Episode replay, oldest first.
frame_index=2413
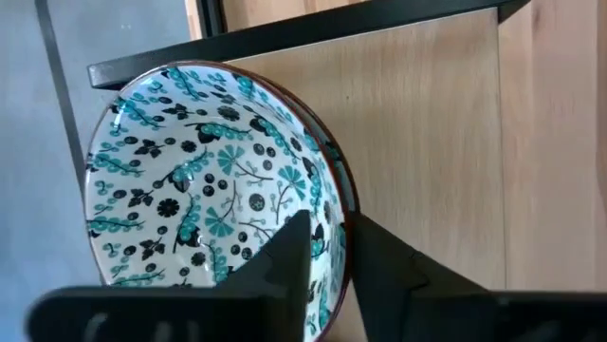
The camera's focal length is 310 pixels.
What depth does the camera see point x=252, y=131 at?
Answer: 13.5 cm
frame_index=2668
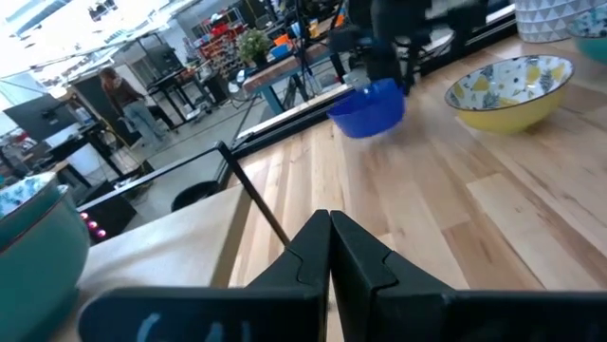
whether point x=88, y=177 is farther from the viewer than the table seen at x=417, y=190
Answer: yes
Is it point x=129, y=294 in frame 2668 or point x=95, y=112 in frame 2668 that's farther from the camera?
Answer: point x=95, y=112 in frame 2668
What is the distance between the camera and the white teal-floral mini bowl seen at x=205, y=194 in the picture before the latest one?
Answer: 15.0 cm
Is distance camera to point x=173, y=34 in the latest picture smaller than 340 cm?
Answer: no
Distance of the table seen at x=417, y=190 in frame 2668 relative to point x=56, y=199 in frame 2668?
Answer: 32.2 cm
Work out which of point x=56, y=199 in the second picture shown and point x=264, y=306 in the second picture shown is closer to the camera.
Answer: point x=264, y=306 in the second picture shown
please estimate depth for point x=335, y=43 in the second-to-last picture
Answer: 15.0 cm
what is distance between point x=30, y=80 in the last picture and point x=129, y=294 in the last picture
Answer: 552.1 cm
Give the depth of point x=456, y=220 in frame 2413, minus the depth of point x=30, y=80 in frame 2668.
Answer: -386.5 cm
